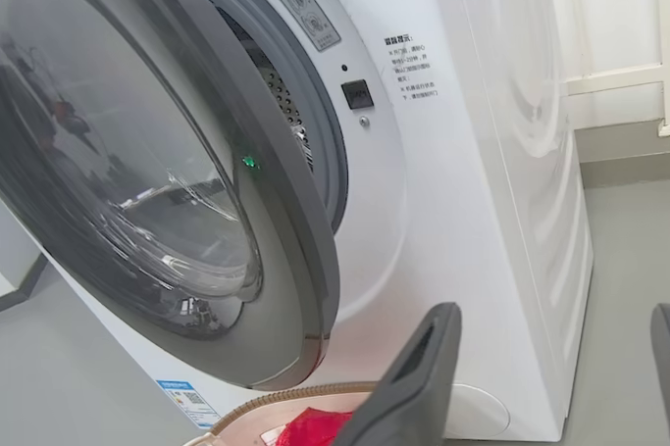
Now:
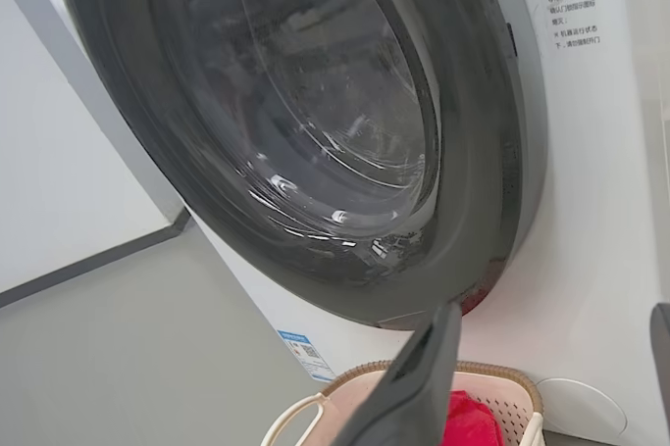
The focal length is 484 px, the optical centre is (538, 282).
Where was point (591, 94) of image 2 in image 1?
[436, 136]
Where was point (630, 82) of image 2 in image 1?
[466, 126]
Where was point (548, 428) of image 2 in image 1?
[443, 437]
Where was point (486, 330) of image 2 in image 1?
[373, 350]
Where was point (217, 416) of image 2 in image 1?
out of view
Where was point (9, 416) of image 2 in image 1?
out of view
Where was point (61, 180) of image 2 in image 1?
out of view
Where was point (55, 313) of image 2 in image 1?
out of view
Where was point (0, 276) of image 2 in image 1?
out of view
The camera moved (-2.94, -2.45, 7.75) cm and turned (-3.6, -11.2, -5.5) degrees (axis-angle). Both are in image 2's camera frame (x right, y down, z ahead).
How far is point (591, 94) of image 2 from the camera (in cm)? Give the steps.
Match in image 1: (436, 136)
Lens distortion: small
Corrected for the turn = (436, 136) rotated by (3.6, 11.2, 5.5) degrees = (547, 101)
Shift in x = 547 - 591 = -44 px
Pixels from centre = 547 - 538 = 9 px
Depth = (focal length × move right - pixels from centre × move ahead) / shift = (484 × (-2.94) - 9 × 7.75) / (-44) = (-1422.96 - 69.75) / (-44) = -1492.71 / (-44) = 33.9 cm
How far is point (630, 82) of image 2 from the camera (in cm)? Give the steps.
Match in image 1: (466, 126)
Lens distortion: small
Corrected for the turn = (466, 126) rotated by (3.6, 11.2, 5.5) degrees = (577, 91)
Shift in x = 577 - 630 = -53 px
Pixels from centre = 577 - 538 = 39 px
Depth = (focal length × move right - pixels from centre × move ahead) / shift = (484 × (-2.94) - 39 × 7.75) / (-53) = (-1422.96 - 302.25) / (-53) = -1725.21 / (-53) = 32.6 cm
